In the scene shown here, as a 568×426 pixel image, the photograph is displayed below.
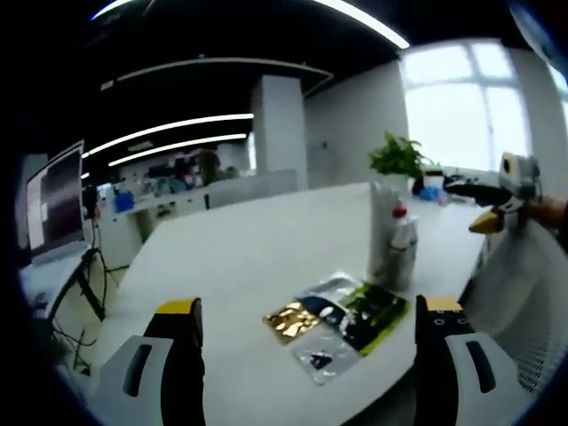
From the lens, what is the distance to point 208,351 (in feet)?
0.599

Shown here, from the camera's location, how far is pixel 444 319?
66 mm

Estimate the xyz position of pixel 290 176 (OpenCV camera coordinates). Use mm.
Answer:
(-138, -488, 2139)

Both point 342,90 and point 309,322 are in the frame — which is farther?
point 342,90

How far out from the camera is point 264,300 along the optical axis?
0.960ft

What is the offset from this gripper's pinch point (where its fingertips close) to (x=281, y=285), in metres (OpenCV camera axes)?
(-0.036, 0.073, 0.207)

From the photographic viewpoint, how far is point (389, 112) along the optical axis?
2.136 metres

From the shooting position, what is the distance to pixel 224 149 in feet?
16.122

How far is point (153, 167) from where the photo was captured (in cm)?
350.4

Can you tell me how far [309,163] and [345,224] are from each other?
327.1cm

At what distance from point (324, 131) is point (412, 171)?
2.666 metres

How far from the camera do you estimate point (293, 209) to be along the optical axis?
854 millimetres

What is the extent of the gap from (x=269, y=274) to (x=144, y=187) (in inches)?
200.01

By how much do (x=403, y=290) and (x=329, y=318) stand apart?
13.7 centimetres

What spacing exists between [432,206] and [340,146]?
2550mm

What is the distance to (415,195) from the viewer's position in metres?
0.955

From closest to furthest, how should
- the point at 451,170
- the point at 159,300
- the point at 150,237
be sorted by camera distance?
the point at 159,300, the point at 150,237, the point at 451,170

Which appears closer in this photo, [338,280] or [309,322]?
[309,322]

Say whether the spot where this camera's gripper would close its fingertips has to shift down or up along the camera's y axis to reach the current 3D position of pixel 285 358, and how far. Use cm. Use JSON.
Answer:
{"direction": "down", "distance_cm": 11.8}

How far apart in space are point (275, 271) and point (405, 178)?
3.042ft

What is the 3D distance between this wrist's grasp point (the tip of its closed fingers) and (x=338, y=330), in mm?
144

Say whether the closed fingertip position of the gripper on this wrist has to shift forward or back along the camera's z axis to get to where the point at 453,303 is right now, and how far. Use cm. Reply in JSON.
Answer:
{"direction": "back", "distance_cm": 4.8}

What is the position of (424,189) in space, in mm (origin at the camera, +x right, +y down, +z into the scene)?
(658, -156, 855)

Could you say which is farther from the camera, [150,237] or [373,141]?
[373,141]

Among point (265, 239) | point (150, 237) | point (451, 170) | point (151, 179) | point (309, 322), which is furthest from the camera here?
point (151, 179)

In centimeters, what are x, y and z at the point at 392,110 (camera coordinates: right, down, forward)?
(125.0, -149.7, 208.5)

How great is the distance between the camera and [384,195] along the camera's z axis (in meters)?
0.252
